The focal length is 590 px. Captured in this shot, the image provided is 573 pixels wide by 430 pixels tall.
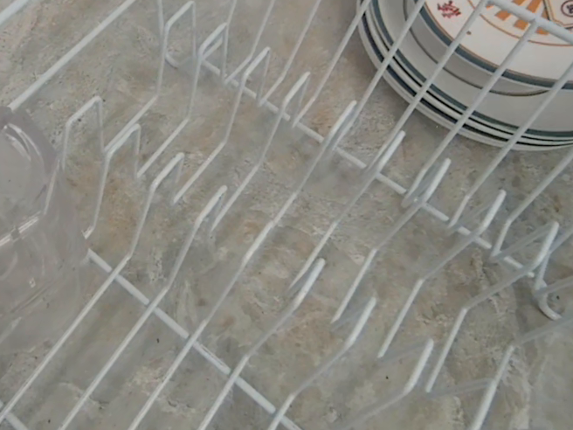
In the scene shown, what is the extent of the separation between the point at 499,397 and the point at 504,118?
0.154 meters

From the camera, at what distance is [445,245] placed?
15.59 inches

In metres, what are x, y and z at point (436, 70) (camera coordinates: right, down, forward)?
(0.086, -0.084, 0.391)

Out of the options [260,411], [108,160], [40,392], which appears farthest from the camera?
[108,160]

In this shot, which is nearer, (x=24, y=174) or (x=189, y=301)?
(x=24, y=174)

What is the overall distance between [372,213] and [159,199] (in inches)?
5.19

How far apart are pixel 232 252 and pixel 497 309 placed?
0.152 meters

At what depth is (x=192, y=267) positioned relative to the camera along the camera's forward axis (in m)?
0.342

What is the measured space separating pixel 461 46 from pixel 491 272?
13.0cm

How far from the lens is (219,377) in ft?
1.054

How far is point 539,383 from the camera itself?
14.74 inches

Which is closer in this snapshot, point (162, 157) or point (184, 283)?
point (184, 283)

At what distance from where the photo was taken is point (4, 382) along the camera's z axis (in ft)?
0.936

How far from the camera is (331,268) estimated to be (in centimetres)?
36.7

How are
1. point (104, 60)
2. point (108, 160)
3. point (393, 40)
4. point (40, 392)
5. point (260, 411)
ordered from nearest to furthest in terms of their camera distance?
point (40, 392) < point (260, 411) < point (108, 160) < point (104, 60) < point (393, 40)

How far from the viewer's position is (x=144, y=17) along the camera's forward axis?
0.411m

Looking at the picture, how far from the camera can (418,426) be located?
13.51 inches

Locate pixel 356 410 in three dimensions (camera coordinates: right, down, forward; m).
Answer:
(0.030, 0.093, 0.337)

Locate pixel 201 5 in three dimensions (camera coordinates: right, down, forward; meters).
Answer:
(-0.065, -0.147, 0.431)

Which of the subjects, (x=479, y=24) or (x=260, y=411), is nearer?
(x=260, y=411)

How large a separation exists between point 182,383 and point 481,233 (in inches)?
7.99

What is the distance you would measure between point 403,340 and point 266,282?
0.256 ft

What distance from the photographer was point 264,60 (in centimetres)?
42.0
